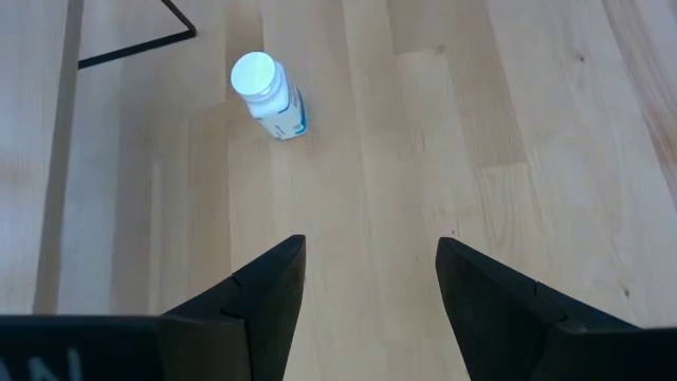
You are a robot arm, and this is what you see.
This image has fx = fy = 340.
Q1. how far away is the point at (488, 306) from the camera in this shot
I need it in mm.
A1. 75 mm

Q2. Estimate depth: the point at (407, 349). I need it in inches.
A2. 11.1 in

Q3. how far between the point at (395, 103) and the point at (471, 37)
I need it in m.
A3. 0.097 m

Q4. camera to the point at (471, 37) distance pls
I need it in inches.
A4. 12.9 in

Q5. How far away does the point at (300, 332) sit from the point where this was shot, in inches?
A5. 12.0 in

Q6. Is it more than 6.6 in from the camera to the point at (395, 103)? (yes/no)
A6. yes

